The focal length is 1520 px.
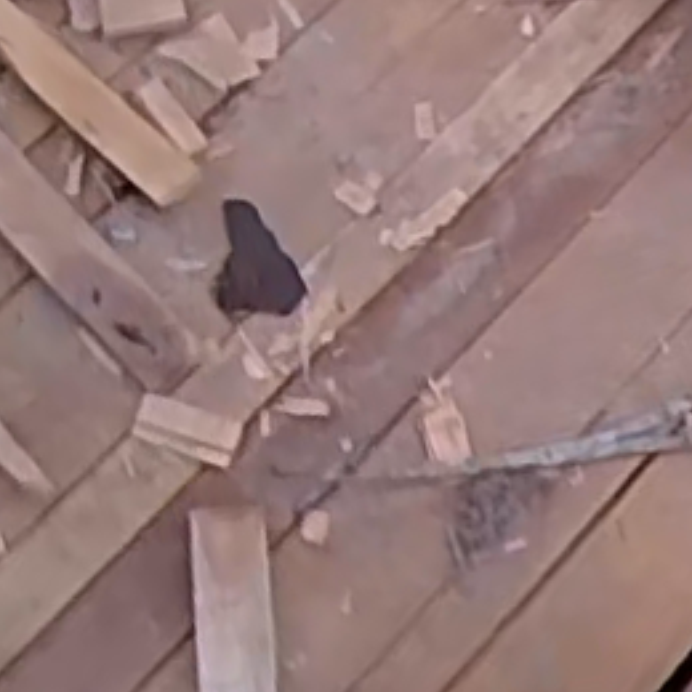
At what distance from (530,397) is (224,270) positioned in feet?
0.93

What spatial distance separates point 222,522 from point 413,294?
26.3 cm

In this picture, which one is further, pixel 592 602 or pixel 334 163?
pixel 334 163

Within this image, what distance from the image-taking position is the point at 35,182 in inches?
51.77

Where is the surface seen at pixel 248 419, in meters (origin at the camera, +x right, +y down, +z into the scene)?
(-0.081, 0.061, 1.262)

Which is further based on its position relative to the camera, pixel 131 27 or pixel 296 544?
pixel 131 27

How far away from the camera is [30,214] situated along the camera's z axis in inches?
51.36

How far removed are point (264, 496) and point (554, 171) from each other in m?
0.39

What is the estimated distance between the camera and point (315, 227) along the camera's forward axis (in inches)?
52.74

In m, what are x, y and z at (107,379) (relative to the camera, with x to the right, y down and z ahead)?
(-0.198, 0.028, 1.258)

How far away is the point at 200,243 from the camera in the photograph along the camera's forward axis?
131.5 centimetres

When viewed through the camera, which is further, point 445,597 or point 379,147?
point 379,147

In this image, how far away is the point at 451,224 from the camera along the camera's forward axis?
4.374ft

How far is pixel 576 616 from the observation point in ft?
3.99

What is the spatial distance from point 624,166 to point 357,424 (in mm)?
338

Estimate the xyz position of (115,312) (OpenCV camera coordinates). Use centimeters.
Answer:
(-19.3, -2.8, 127.2)

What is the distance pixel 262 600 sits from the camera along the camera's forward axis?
1.20 m

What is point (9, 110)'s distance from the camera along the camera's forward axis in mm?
1324

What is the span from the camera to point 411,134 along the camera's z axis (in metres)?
1.37

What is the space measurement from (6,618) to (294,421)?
0.909 feet

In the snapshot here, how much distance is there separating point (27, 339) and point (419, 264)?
0.34 meters
